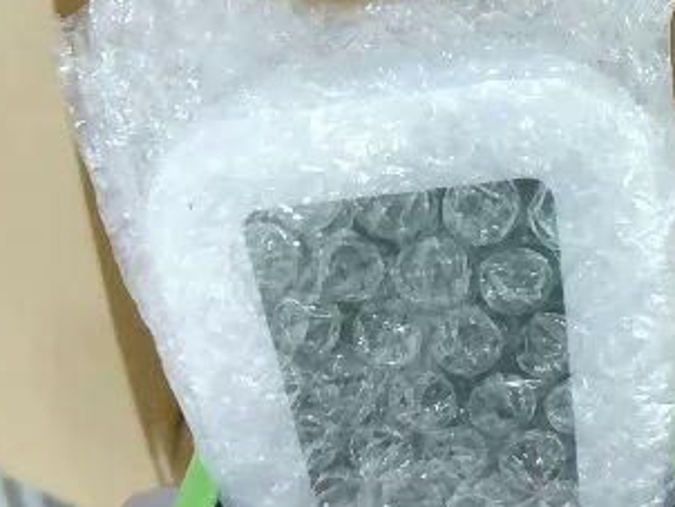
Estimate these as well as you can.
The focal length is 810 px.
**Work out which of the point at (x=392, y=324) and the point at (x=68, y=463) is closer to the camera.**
The point at (x=392, y=324) is closest.

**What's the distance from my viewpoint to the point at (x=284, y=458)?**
I'd estimate 11.3 centimeters.

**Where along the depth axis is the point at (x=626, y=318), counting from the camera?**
Its depth is about 9.7 centimeters.

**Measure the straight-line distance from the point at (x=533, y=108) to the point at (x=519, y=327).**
Around 2.8 centimeters, point to point.

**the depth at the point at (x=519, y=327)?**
Approximately 10.0 centimeters.

